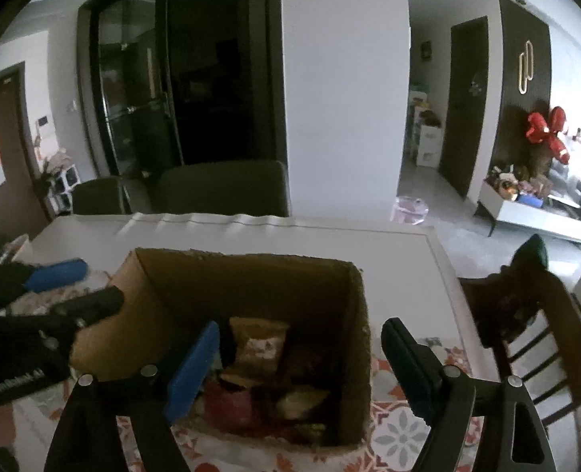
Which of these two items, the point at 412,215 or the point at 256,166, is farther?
the point at 412,215

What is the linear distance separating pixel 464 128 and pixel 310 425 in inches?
119.79

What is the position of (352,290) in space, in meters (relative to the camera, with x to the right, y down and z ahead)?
(0.052, 0.046, 0.201)

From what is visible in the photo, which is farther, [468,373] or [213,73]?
[213,73]

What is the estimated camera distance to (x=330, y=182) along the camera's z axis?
1.30 m

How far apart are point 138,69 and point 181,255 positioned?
1.69 metres

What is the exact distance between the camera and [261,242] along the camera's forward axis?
0.49 meters

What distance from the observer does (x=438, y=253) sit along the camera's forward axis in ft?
1.40

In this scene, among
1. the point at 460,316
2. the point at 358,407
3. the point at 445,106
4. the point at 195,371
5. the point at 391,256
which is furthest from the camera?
the point at 445,106

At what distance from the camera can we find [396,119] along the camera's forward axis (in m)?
1.04

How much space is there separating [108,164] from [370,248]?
6.662 feet

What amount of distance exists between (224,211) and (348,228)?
1.008ft

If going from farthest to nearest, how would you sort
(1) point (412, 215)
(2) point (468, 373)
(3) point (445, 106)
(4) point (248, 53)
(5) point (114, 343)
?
1. (3) point (445, 106)
2. (1) point (412, 215)
3. (4) point (248, 53)
4. (2) point (468, 373)
5. (5) point (114, 343)

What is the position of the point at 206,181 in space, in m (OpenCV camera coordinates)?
(-0.216, -0.143, 0.602)

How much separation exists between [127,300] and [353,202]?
1.28 meters

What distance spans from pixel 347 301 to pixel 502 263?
1.95 metres

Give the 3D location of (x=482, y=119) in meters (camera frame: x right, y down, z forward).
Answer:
(1.869, -1.206, 1.688)

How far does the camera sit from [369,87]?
973mm

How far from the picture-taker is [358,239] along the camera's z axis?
0.47 metres

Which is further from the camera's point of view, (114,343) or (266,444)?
(114,343)

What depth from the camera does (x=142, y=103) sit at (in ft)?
4.14

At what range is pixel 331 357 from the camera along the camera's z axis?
0.26 metres

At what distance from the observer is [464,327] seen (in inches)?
11.10
